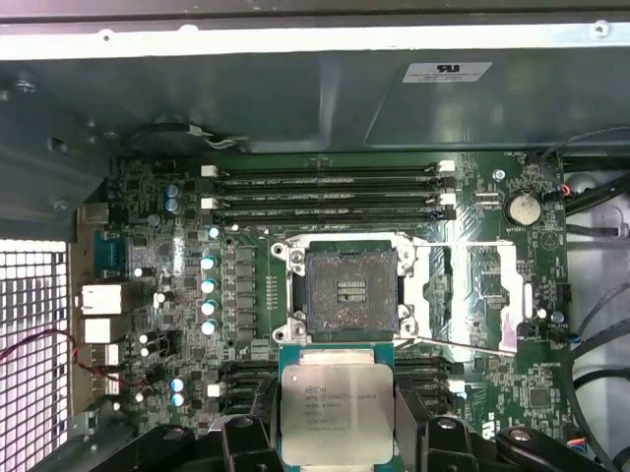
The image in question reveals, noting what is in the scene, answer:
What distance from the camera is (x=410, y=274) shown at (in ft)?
0.817

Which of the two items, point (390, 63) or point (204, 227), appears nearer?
point (390, 63)

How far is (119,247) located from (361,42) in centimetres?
21.2

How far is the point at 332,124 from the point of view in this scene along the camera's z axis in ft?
0.678

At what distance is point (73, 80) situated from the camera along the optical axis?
0.146 m

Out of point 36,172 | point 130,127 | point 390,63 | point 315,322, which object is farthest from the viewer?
point 315,322

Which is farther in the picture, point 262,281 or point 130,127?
point 262,281

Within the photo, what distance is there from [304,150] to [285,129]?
1.58 inches

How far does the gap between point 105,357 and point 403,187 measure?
0.215 m

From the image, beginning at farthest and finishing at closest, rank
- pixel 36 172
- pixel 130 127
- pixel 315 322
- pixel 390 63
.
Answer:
pixel 315 322
pixel 130 127
pixel 36 172
pixel 390 63

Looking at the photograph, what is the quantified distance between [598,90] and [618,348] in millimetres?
194

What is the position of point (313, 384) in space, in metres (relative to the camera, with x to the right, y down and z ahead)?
(0.000, 0.055, 0.149)

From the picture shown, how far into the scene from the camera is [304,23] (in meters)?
0.108

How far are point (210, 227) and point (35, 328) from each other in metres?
0.107

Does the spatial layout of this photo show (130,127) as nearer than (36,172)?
No

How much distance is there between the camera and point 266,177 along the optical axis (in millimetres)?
256

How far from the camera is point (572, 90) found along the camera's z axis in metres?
0.164

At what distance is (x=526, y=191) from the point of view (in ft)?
0.825

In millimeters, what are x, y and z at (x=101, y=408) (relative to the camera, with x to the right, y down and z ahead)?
(-131, 104, 239)

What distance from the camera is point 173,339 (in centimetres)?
25.5

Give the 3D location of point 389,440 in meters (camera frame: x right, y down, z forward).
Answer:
(0.029, 0.076, 0.147)

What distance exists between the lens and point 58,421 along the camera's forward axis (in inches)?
8.17

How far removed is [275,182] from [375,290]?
0.315 ft
